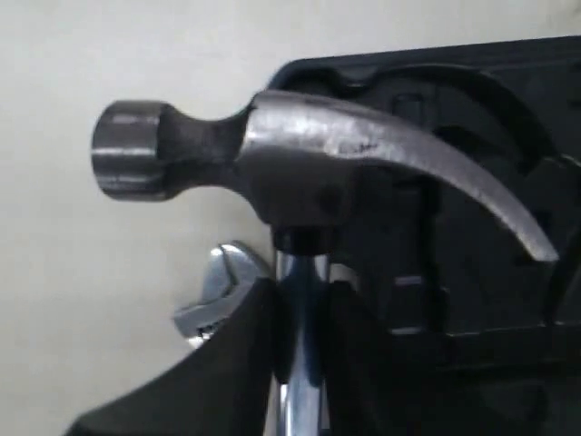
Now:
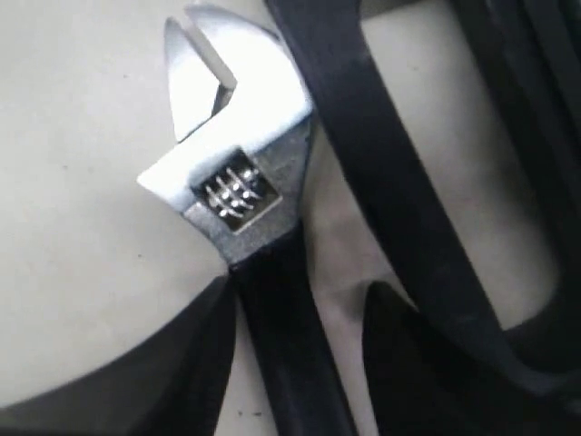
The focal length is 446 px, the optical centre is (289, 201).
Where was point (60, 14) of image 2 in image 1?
[207, 228]
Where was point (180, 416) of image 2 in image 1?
on the gripper
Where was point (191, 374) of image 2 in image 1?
on the gripper
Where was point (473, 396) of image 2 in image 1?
on the gripper
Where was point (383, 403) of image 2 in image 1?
on the gripper
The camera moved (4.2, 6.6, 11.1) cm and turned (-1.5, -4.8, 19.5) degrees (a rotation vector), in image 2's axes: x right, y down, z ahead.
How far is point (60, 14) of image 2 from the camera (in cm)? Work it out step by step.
Same point in image 1: (207, 228)
Lens distortion: small
Without the rotation = (207, 228) rotated by (1.5, 4.8, -19.5) degrees = (256, 236)
Shift in y = 236 − 14 = 222 px
Pixels from centre = 236 − 201 = 35 px
Depth = (focal length × move down − pixels from centre × move ahead) ÷ shift = (446 × 6.6 − 35 × 11.1) ÷ 222 = (2943.6 − 388.5) ÷ 222 = 2555.1 ÷ 222 = 11.5 cm
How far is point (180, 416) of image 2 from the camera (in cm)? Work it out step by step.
Same point in image 1: it moves with the camera, so can't triangulate
Depth by eye ≈ 6.7 cm
